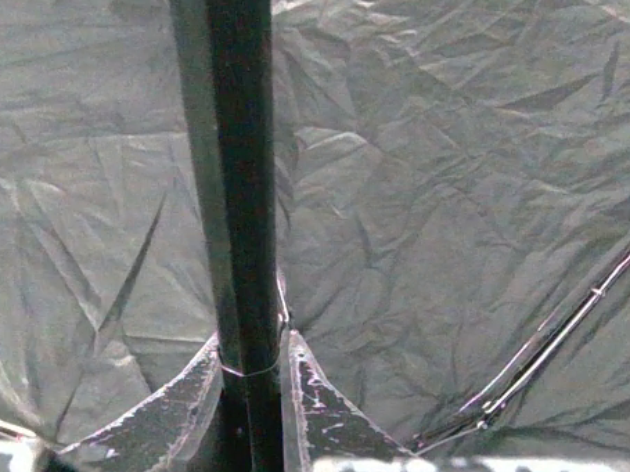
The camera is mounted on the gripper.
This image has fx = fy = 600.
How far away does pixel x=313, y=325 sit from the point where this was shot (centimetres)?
26 cm.
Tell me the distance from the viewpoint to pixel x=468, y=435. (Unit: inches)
9 in.
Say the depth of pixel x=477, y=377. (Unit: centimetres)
24 cm.
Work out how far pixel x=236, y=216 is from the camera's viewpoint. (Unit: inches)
3 in.
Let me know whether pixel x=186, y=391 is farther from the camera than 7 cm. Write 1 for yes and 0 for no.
1
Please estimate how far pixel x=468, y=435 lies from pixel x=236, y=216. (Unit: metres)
0.19 m.
